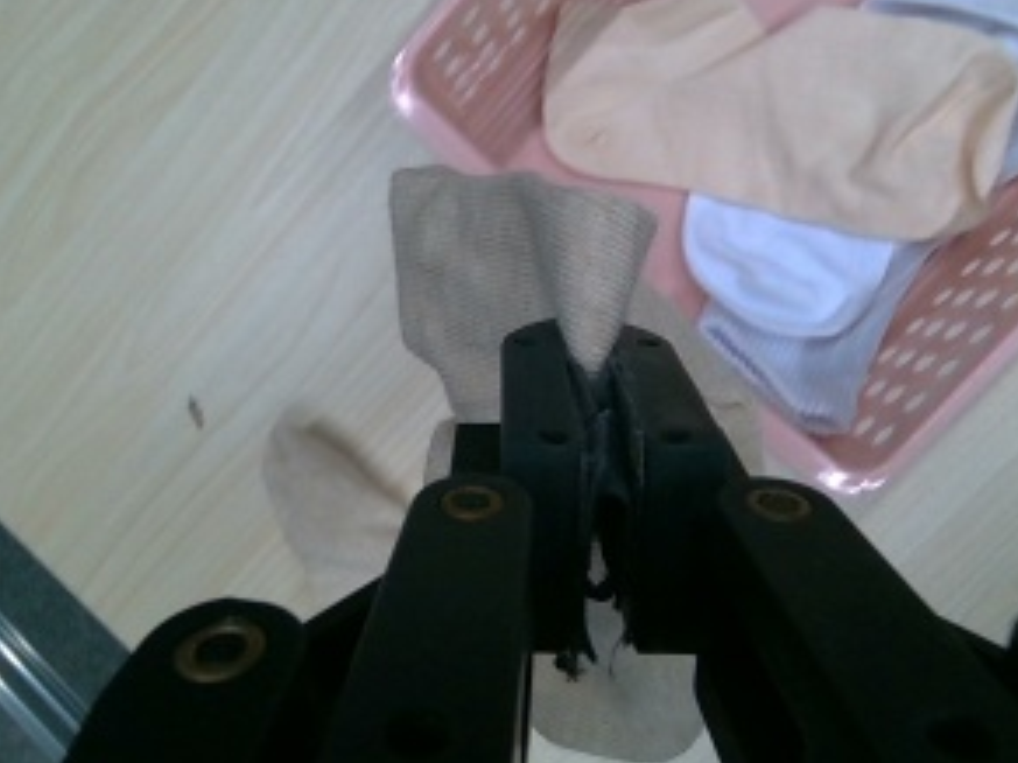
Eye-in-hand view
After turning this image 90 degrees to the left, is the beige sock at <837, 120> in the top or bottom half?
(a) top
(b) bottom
(a) top
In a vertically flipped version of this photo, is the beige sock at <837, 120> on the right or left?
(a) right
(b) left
(a) right
